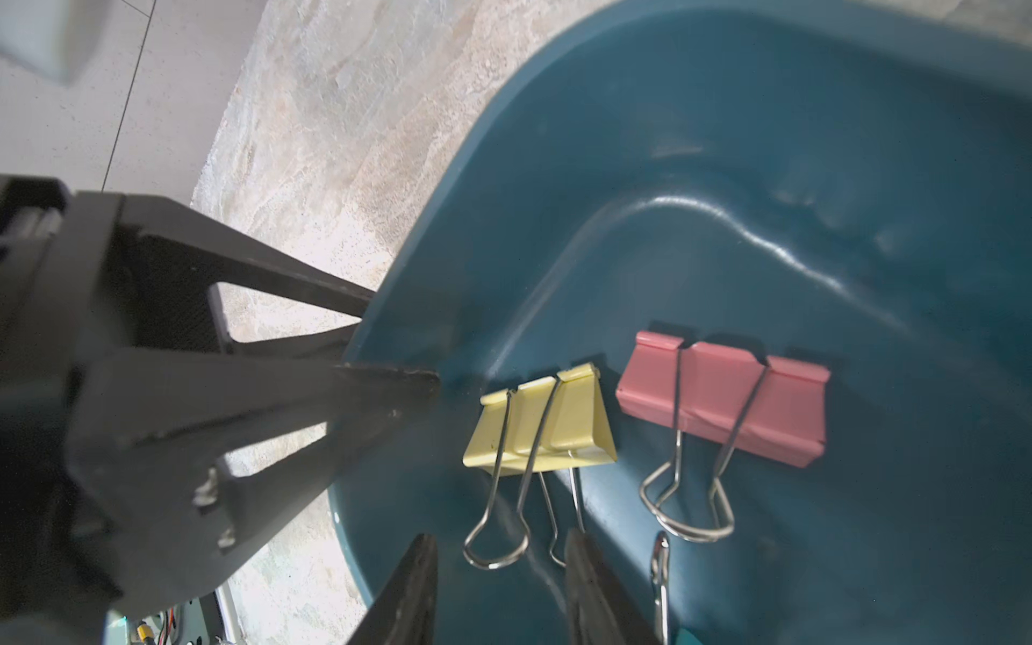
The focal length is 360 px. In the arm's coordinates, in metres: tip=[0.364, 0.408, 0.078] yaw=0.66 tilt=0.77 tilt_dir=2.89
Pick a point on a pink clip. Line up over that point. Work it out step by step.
Pink clip: pixel (782, 428)
Where the gripper would land: (571, 498)
Error right in the picture: about 0.065 m
Error up in the picture: about 0.030 m
Picture right, in the arm's axes = (cos(yaw), sin(yaw)) = (cos(0.66), sin(0.66)) = (0.790, 0.613)
Picture up, in the arm's axes = (-sin(yaw), cos(yaw)) = (-0.613, 0.790)
Move = error right * picture right + error up * picture up = 0.065 * (0.790, 0.613) + 0.030 * (-0.613, 0.790) = (0.033, 0.064) m
Target = tip + move = (0.364, 0.408) + (0.033, 0.064) = (0.397, 0.472) m
Distance to move = sqrt(0.033^2 + 0.064^2) = 0.072 m
Lined up to begin with (within 0.02 m)? 0.072 >= 0.02, so no
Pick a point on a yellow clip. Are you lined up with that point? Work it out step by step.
Yellow clip: pixel (575, 435)
Where the gripper would land: (571, 498)
Error right in the picture: about 0.010 m
Error up in the picture: about 0.025 m
Picture right, in the arm's axes = (cos(yaw), sin(yaw)) = (cos(0.66), sin(0.66)) = (0.790, 0.613)
Picture up, in the arm's axes = (-sin(yaw), cos(yaw)) = (-0.613, 0.790)
Move = error right * picture right + error up * picture up = 0.010 * (0.790, 0.613) + 0.025 * (-0.613, 0.790) = (-0.007, 0.026) m
Target = tip + move = (0.364, 0.408) + (-0.007, 0.026) = (0.357, 0.434) m
Distance to move = sqrt((-0.007)^2 + 0.026^2) = 0.027 m
Lined up (within 0.02 m)? 0.027 >= 0.02, so no
